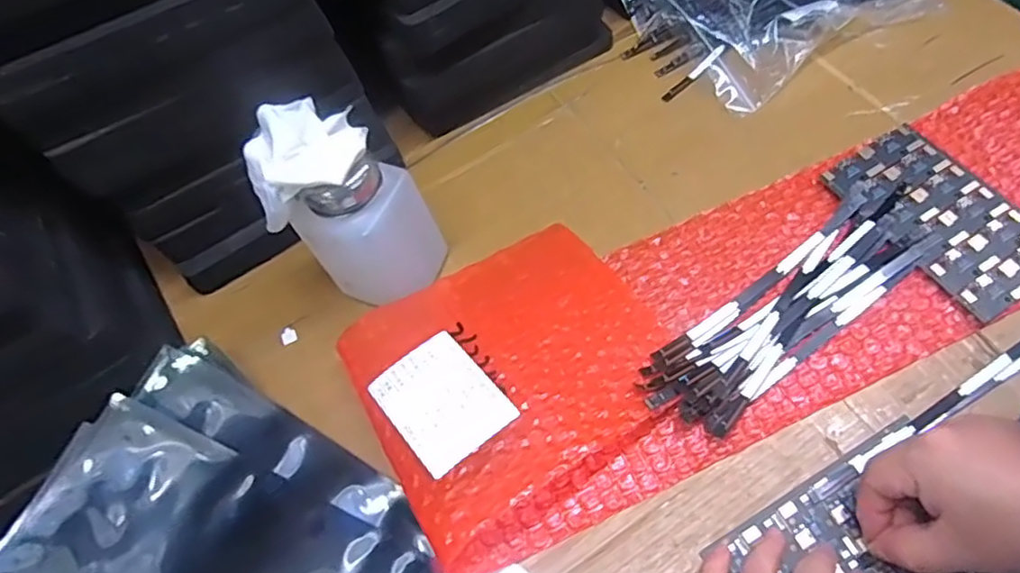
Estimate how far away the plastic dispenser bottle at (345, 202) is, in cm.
36.1
